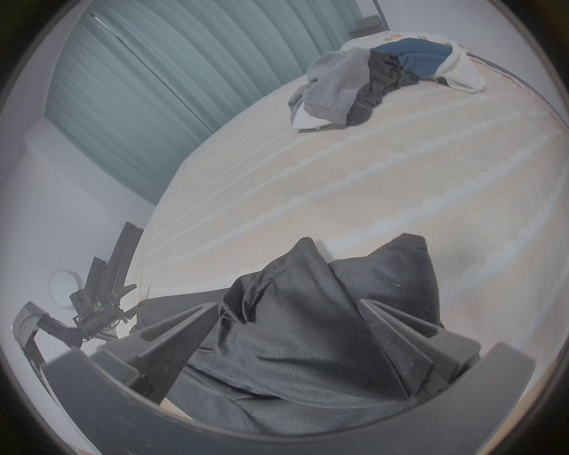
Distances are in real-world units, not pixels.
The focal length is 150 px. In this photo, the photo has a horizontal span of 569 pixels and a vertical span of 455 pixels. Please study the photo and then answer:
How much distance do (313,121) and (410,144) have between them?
0.180m

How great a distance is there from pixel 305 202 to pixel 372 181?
0.090 meters

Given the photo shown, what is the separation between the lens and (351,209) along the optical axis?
6.50 inches

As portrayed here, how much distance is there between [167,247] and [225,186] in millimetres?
280

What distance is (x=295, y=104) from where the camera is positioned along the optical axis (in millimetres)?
328

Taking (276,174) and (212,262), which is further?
(276,174)

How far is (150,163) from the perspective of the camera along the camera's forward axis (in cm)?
143.8

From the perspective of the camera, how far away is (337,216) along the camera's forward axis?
170 millimetres

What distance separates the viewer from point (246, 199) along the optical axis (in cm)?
28.6

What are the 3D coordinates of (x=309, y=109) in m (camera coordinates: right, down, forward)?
(0.047, -0.219, 0.239)

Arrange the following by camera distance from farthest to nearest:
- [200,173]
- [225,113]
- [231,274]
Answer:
[225,113] → [200,173] → [231,274]

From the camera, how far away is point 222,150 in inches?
23.74

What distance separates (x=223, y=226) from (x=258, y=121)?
1.698 ft

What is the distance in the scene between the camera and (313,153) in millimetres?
249

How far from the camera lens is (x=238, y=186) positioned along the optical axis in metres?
0.331

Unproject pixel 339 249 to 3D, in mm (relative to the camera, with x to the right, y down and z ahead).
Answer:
(56, 22, 151)

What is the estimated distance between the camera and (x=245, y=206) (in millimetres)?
275

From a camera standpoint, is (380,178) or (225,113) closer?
(380,178)

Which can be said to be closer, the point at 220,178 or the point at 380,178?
the point at 380,178

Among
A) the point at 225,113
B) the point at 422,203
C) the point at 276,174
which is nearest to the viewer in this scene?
the point at 422,203

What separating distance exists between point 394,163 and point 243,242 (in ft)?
0.779

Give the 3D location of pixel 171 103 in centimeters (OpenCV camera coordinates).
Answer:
(-102.7, -112.9, 95.4)

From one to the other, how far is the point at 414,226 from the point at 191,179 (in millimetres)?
844
